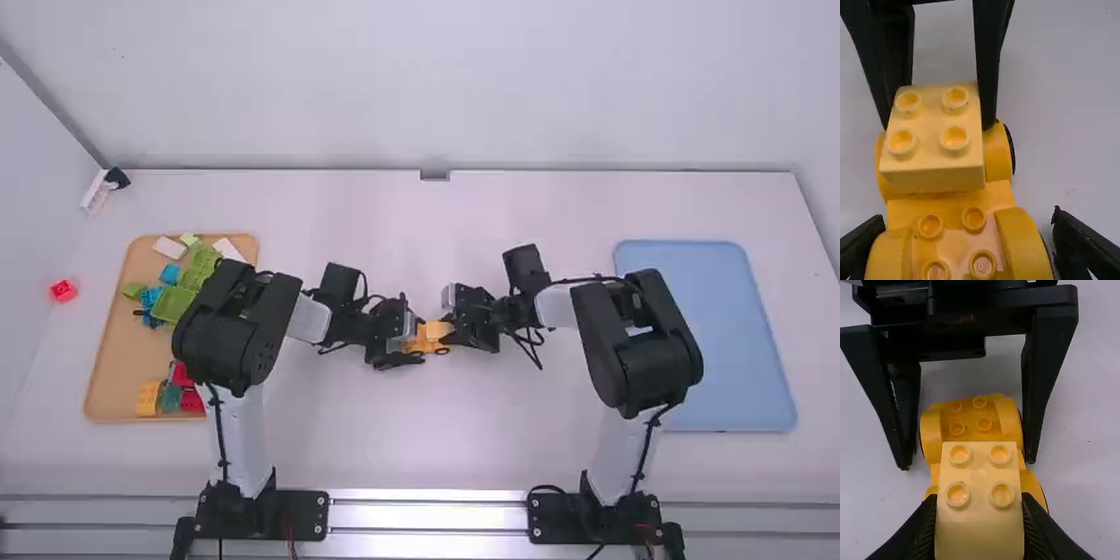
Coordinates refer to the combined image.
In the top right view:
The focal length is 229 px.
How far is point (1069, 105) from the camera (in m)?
0.148
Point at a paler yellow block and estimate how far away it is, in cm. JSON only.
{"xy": [934, 140], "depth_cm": 7.4}
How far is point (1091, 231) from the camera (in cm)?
7.1
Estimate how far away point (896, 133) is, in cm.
7.4
